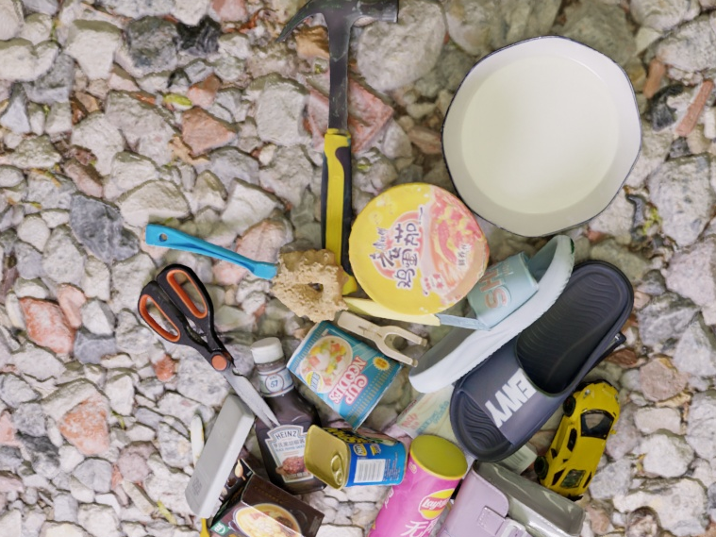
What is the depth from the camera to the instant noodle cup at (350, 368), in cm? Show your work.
Edges: (301, 341), (380, 399)
Actual size across the view ~ 11.3 cm
Apparent size = sqrt((380 - 301)**2 + (399 - 341)**2) = 98 px
Focal length ~ 870 px
Depth = focal length * actual size / apparent size = 870 * 11.3 / 98 = 100.3 cm
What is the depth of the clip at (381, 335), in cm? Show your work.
Edges: (336, 323), (415, 360)
Actual size across the view ~ 10.0 cm
Apparent size = sqrt((415 - 336)**2 + (360 - 323)**2) = 87 px
Depth = focal length * actual size / apparent size = 870 * 10.0 / 87 = 100.0 cm
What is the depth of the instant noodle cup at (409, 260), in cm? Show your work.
Edges: (347, 254), (489, 253)
Actual size across the view ~ 15.2 cm
Apparent size = sqrt((489 - 347)**2 + (254 - 253)**2) = 142 px
Depth = focal length * actual size / apparent size = 870 * 15.2 / 142 = 93.1 cm
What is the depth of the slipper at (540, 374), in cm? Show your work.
Edges: (459, 444), (627, 278)
Actual size across the view ~ 26.1 cm
Apparent size = sqrt((627 - 459)**2 + (444 - 278)**2) = 236 px
Depth = focal length * actual size / apparent size = 870 * 26.1 / 236 = 96.2 cm
